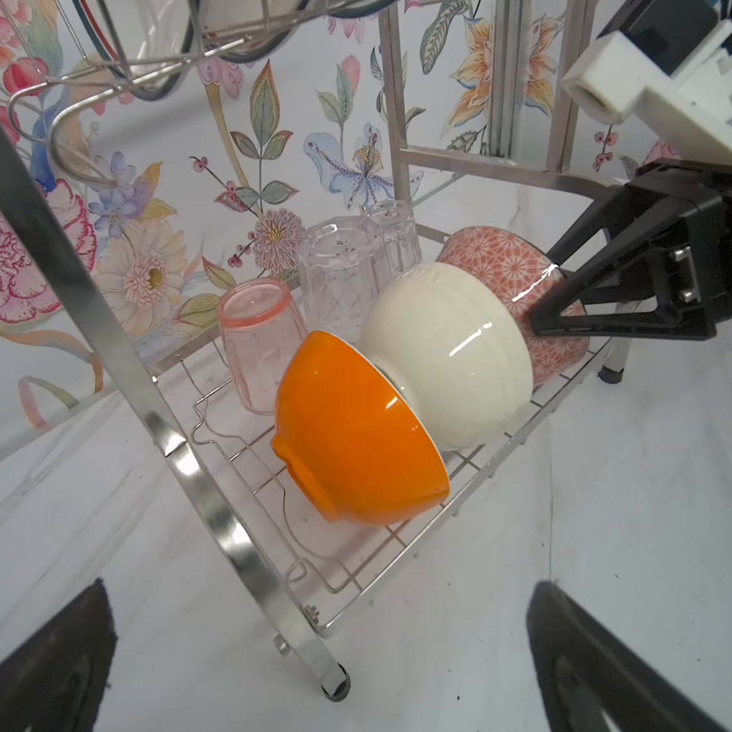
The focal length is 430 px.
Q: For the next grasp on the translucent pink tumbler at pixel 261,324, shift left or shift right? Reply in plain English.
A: I'm going with left.
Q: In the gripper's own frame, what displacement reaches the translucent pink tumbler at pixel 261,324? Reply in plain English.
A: Shift 38 mm to the left, 21 mm down and 220 mm forward.
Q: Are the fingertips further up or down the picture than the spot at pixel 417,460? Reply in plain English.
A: The fingertips are further down in the picture.
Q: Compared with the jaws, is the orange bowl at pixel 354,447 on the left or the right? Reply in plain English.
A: Looks like right.
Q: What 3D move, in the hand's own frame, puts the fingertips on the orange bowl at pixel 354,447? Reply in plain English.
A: Measured from the fingertips in the gripper frame, the orange bowl at pixel 354,447 lies 18 mm to the right, 38 mm down and 107 mm forward.
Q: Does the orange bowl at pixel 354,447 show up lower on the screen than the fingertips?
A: No.
